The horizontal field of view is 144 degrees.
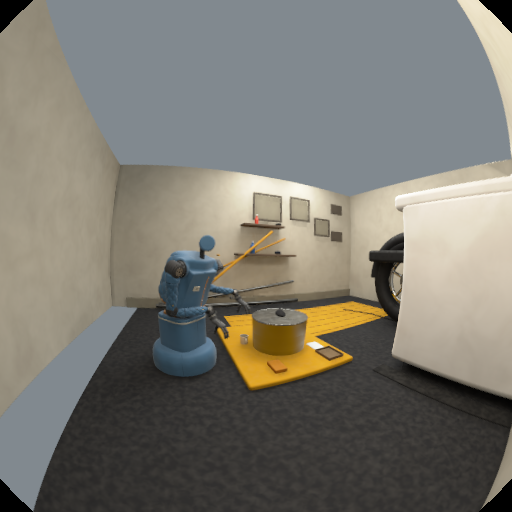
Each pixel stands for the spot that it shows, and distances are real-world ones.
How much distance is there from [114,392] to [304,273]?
3926 mm

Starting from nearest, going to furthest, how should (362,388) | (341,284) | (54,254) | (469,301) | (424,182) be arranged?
(469,301) < (362,388) < (54,254) < (424,182) < (341,284)

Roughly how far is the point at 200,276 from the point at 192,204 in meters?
2.348

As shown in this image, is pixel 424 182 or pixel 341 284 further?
pixel 341 284

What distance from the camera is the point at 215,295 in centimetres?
352.1

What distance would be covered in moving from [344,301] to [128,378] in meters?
4.159

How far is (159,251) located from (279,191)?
8.504 feet

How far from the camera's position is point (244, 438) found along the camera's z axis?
78.1 cm

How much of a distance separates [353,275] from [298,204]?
2.247 metres

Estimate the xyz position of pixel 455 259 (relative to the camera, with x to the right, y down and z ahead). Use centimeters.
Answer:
(136.1, 2.4, 92.0)

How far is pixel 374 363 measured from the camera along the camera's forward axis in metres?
1.490

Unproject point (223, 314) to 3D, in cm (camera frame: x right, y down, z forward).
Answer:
(-52.2, 93.9, 316.3)

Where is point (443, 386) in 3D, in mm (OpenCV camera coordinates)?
(1453, 1011, 861)

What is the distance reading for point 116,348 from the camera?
1571 mm

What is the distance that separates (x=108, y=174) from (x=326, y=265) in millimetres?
4667

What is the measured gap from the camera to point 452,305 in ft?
3.000

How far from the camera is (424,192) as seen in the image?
1.141 meters

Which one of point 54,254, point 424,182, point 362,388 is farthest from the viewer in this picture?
point 424,182

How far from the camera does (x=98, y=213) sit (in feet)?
7.472

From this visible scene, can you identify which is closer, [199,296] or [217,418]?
[217,418]

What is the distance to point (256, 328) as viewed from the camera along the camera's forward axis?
6.035ft

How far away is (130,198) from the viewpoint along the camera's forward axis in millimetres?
3003
